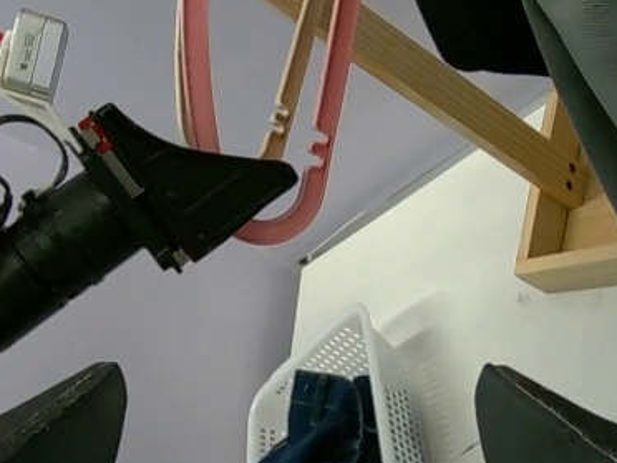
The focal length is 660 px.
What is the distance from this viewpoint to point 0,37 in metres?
0.349

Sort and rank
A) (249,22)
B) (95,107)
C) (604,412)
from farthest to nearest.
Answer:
(95,107) > (249,22) > (604,412)

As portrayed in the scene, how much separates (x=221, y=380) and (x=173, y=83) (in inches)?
18.60

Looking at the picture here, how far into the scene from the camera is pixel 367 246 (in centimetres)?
104.1

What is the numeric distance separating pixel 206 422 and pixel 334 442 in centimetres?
36.9

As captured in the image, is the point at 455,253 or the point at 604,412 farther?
the point at 455,253

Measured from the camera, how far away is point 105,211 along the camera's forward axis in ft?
1.173

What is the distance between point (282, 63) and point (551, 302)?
0.455 m

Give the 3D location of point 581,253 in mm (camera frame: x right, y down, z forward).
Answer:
(250, 21, 601)

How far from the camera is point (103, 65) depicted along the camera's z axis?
90.3cm

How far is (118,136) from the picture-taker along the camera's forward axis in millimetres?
358

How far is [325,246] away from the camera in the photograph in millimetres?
1174

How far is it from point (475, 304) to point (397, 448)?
0.212 meters

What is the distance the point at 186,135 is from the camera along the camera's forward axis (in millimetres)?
401

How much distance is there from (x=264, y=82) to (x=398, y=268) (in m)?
0.319

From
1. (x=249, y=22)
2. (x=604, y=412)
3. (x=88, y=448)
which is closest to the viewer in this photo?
(x=88, y=448)

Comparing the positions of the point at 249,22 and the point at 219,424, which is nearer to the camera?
the point at 249,22

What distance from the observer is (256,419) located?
88.8 centimetres

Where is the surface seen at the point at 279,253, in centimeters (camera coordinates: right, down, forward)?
(-5.5, 4.3, 124.1)

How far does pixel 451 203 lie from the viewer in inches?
35.44

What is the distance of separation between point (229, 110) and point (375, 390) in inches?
18.58

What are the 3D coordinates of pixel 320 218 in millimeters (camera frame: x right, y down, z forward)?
(21, -21, 1148)

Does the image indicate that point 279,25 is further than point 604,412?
Yes
